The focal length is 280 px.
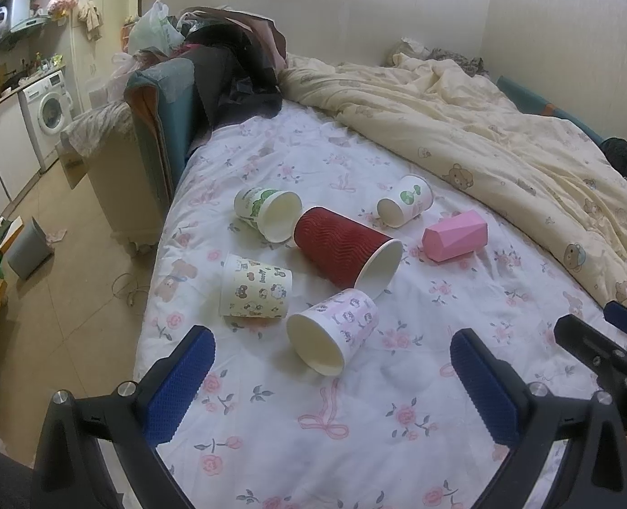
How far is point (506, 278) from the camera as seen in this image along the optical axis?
36.3 centimetres

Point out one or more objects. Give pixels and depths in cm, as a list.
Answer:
- large red ribbed cup [346, 249]: 29.7 cm
- floral bed sheet [330, 412]: 23.5 cm
- cream cartoon-print cup [256, 286]: 26.6 cm
- green logo [406, 197]: 40.6 cm
- faceted pink cup [455, 235]: 36.4 cm
- green-print cup [267, 211]: 34.9 cm

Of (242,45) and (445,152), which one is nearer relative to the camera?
(445,152)

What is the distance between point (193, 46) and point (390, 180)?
0.867m

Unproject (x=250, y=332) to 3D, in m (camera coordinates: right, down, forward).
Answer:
(-0.069, 0.084, 0.286)

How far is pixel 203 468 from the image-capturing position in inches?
6.73

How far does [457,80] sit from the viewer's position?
2.887ft

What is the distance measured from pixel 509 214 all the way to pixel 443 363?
347 millimetres

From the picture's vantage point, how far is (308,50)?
3.920ft

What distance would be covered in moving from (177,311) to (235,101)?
791mm

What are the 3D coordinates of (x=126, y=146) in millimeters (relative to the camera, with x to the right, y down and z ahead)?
(-489, -273, 563)

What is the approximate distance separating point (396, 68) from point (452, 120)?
23.43 inches

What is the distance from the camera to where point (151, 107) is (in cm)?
35.4

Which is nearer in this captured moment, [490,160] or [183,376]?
[183,376]

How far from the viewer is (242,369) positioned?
0.837 feet

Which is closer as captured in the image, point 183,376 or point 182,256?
point 183,376

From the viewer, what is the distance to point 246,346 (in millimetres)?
275

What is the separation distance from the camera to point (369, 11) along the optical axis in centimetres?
105.5
